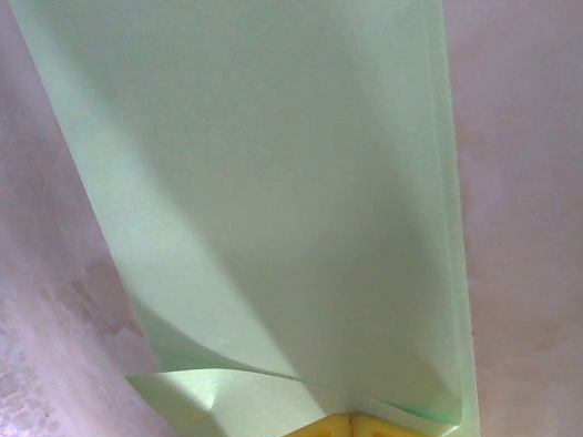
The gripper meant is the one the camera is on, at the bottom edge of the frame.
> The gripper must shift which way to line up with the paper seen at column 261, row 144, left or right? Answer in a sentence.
I'd say left.
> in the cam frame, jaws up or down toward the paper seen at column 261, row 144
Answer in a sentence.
I'd say up.
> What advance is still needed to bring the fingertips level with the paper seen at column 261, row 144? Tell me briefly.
0.011 m.
